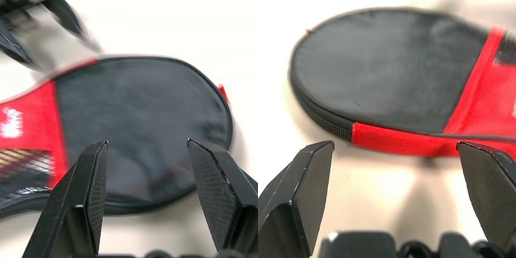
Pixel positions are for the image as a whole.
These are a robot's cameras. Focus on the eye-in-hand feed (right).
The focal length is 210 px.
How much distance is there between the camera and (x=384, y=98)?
0.436ft

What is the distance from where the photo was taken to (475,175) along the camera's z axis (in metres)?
0.09

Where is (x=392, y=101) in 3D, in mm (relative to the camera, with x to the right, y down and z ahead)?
(3, -17, 131)

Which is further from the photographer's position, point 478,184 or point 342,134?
point 342,134

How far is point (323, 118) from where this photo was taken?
124 millimetres

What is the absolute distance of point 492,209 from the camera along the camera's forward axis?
0.247 ft

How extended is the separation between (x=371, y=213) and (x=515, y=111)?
0.10 m

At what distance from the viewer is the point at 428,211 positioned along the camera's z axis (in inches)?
4.37

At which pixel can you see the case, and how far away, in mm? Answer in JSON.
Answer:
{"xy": [390, 75], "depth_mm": 148}

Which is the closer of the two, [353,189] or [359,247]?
[359,247]

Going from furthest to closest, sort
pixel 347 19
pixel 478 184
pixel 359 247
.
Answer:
pixel 347 19 > pixel 478 184 > pixel 359 247

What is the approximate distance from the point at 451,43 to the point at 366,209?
0.473 ft

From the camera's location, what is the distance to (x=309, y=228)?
6.6 centimetres

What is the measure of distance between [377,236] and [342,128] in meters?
0.07

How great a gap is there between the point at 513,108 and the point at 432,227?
87 millimetres

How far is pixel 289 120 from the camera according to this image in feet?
0.47

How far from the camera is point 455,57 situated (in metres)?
0.16

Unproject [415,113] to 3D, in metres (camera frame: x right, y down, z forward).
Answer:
(0.016, -0.009, 0.123)
